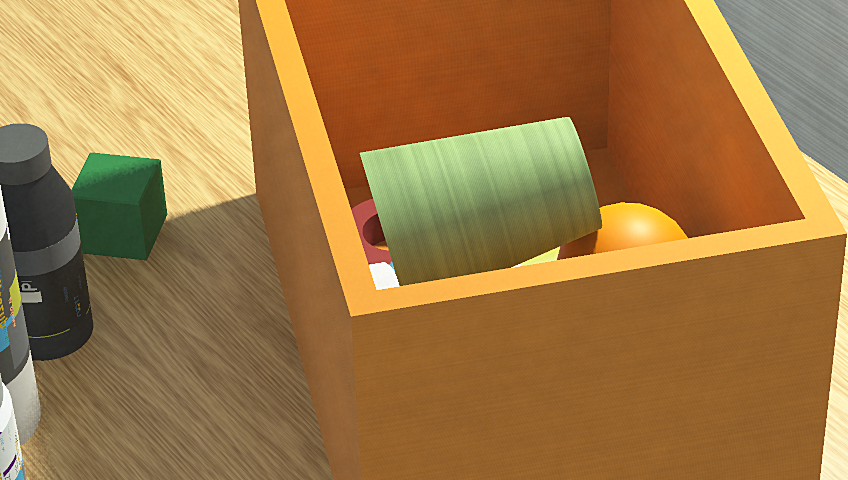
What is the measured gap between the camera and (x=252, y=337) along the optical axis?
1151 millimetres

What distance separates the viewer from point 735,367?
3.170 ft

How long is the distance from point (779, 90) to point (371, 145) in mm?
438

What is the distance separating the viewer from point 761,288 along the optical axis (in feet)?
3.089

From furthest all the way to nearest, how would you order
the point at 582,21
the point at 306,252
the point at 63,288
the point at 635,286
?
the point at 582,21 → the point at 63,288 → the point at 306,252 → the point at 635,286

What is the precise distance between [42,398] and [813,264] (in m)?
0.388

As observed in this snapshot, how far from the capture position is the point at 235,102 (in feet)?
4.268

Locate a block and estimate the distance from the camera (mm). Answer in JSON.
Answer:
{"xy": [119, 205], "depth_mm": 1177}

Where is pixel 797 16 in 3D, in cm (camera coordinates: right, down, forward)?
(24.0, -14.4, 151.8)

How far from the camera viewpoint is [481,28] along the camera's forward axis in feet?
3.899

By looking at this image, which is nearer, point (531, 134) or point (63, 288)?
point (531, 134)

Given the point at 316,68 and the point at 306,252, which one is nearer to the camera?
the point at 306,252

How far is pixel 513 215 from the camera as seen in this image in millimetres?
963

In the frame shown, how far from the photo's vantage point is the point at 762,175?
0.989m

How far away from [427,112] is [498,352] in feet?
0.998

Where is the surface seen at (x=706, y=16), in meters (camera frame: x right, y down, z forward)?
(0.126, -0.100, 1.052)

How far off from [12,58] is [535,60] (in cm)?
31.9

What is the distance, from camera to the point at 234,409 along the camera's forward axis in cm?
111.2

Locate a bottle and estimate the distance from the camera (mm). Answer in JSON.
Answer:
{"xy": [44, 244], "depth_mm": 1099}
